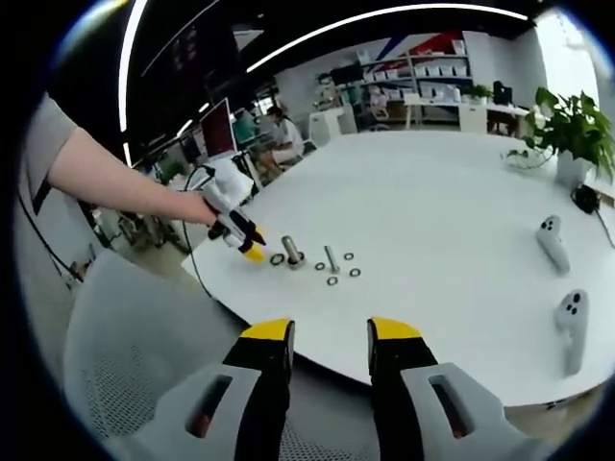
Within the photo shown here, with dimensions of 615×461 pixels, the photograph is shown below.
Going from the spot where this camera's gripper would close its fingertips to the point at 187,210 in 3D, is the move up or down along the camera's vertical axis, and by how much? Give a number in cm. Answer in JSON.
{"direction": "up", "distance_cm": 9.0}

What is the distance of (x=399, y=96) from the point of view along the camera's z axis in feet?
13.814

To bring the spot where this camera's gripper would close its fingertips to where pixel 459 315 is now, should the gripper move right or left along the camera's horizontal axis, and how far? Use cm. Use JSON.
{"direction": "right", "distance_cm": 18.0}

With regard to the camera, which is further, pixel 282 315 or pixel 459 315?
pixel 282 315

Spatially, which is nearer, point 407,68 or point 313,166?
point 313,166

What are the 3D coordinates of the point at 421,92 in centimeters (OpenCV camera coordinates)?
(248.0, -350.5, 381.9)

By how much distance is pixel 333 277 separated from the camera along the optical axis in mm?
351

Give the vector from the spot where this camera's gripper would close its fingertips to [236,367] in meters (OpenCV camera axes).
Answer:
(-0.044, -0.004, -0.068)

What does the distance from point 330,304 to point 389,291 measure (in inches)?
3.76

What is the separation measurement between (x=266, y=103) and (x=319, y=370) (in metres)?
6.503

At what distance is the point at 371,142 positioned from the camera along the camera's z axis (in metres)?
0.951

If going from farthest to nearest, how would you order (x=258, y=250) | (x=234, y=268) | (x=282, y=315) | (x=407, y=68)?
(x=407, y=68), (x=234, y=268), (x=258, y=250), (x=282, y=315)

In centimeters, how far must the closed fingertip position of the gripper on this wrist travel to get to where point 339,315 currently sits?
17.4

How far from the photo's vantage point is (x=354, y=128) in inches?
151.18

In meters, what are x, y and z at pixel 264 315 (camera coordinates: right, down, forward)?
(-0.101, 0.145, 0.321)

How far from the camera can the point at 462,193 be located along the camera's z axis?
427 millimetres

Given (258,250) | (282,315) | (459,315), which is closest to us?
(459,315)

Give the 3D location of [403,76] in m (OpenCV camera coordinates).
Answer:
(2.043, -3.964, 3.785)

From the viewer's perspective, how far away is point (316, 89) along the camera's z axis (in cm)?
486.9

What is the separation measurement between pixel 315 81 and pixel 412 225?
6103 millimetres

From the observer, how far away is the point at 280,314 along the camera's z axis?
316mm

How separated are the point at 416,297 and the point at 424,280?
3.3 centimetres

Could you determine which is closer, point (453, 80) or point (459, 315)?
point (459, 315)

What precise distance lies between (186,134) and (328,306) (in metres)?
6.139

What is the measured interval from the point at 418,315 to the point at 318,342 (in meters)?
0.146

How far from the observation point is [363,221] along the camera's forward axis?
1.486ft

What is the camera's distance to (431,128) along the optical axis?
3.552 metres
